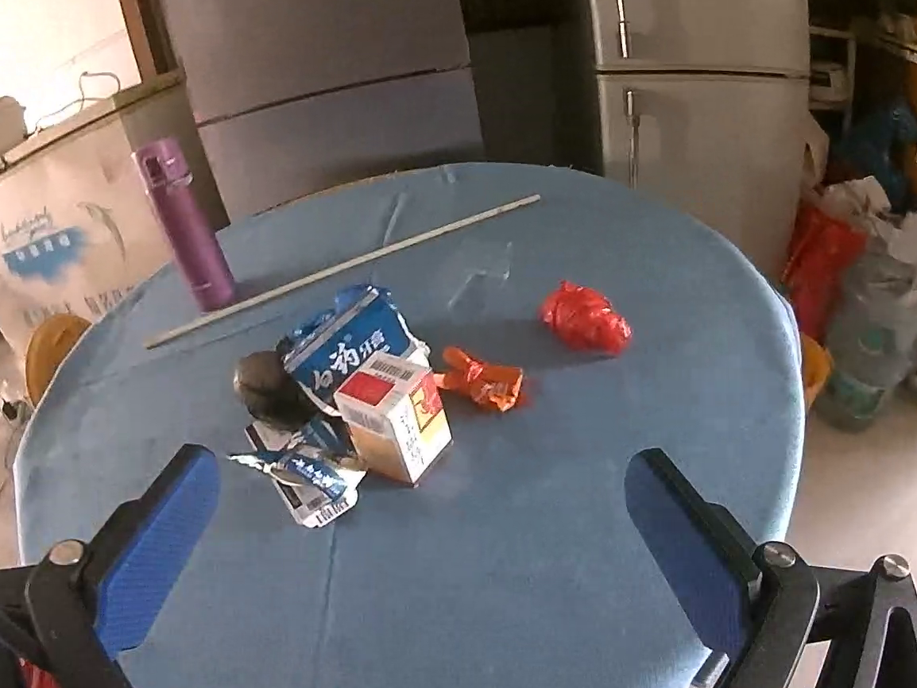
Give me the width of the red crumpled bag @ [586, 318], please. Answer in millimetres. About 56 mm.
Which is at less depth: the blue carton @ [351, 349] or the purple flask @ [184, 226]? That's the blue carton.
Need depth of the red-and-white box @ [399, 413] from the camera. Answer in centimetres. About 29.9 cm from the camera.
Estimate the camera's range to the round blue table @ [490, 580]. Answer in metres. The depth is 0.266 m.
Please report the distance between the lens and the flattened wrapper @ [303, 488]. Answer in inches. It's 12.0 in away.
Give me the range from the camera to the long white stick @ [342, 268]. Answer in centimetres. I'd say 61.6 cm.
